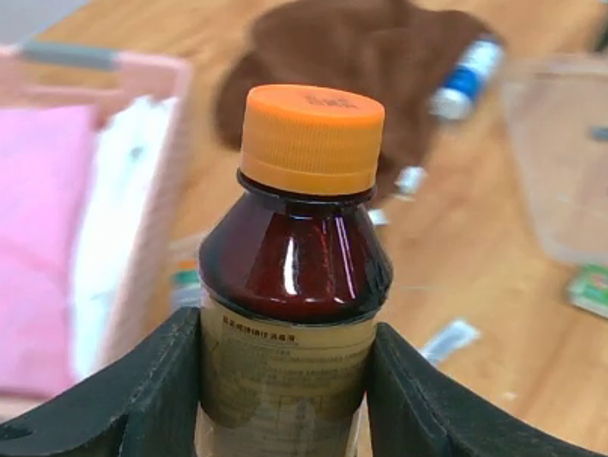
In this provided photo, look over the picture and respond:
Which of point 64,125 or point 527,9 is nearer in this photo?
point 64,125

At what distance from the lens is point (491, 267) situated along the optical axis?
0.47 m

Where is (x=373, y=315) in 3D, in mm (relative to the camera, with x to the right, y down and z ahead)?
(15, 18, 124)

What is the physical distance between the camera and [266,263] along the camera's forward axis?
0.380 feet

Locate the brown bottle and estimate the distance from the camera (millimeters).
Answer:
[288,343], 116 millimeters

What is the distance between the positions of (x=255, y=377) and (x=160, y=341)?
2.1 cm

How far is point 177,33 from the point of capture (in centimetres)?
62.1

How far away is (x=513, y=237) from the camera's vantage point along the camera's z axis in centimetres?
48.7

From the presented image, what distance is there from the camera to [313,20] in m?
0.57

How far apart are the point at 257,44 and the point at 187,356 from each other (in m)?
0.48

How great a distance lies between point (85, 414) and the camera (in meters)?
0.08

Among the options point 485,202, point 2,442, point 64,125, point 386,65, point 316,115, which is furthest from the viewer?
point 386,65

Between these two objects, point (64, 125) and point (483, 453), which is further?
point (64, 125)

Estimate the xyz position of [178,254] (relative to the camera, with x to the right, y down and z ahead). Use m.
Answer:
(-0.097, 0.020, 0.454)

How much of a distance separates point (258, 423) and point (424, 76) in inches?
19.27

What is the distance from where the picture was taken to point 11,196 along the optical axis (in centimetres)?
38.8

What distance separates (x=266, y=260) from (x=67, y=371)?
0.888 ft

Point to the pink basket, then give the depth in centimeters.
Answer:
(83, 62), 47.7 centimeters

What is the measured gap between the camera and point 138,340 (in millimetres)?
412
